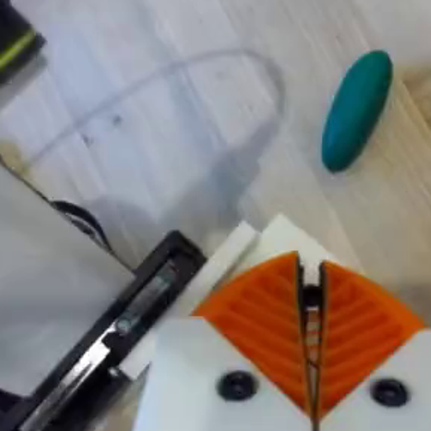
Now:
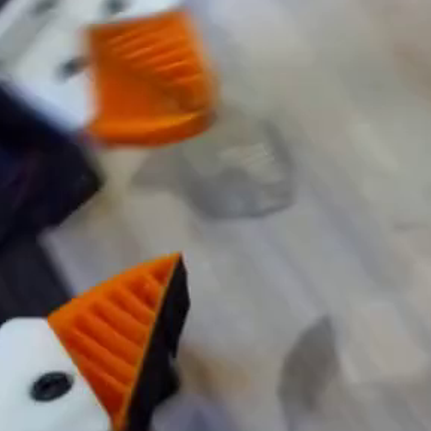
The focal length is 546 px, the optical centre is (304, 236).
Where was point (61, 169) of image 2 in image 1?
hidden
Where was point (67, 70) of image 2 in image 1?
out of view
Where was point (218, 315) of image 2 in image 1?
out of view
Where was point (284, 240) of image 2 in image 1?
out of view
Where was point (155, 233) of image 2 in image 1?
out of view
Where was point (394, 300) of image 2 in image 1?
out of view
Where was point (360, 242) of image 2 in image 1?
out of view
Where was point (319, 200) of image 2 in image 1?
out of view
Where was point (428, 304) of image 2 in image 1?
out of view
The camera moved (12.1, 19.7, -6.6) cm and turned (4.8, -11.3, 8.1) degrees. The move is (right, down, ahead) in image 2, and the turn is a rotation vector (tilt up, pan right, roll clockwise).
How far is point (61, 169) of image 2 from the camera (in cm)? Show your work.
Same point in image 1: hidden, so can't triangulate
Estimated depth ≈ 46.8 cm
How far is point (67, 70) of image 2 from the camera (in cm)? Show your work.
Same point in image 1: out of view, so can't triangulate
Estimated depth ≈ 27.9 cm
